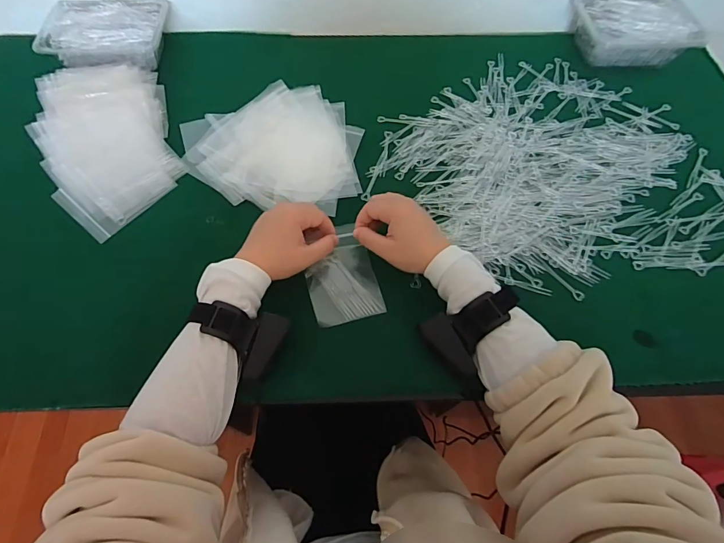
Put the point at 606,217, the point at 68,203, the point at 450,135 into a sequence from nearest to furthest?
the point at 68,203, the point at 606,217, the point at 450,135

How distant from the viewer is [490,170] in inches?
21.70

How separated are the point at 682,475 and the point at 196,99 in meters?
0.97

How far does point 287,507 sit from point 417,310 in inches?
12.09

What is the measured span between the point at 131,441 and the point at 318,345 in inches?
10.33

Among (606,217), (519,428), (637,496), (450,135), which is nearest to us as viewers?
(637,496)

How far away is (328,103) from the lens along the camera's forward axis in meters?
0.58

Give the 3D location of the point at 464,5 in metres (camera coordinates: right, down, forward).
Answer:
(0.164, -0.429, 0.663)

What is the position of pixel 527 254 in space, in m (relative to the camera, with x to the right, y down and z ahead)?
(0.202, -0.020, 0.500)

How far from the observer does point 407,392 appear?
20.19 inches

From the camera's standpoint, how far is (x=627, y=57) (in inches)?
25.28

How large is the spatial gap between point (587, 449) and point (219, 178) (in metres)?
0.49

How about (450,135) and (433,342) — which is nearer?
(433,342)

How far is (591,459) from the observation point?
30.5cm

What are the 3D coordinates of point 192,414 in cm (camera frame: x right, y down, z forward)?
(-15.4, 13.0, 35.1)

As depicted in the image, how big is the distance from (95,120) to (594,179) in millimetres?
670

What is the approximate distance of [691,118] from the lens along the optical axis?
24.47 inches

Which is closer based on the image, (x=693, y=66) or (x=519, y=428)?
(x=519, y=428)

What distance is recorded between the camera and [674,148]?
0.59 meters

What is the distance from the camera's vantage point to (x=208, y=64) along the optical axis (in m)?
0.84

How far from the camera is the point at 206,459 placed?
0.34 metres

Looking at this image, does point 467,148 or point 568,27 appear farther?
point 568,27

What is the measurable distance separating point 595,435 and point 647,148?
458mm
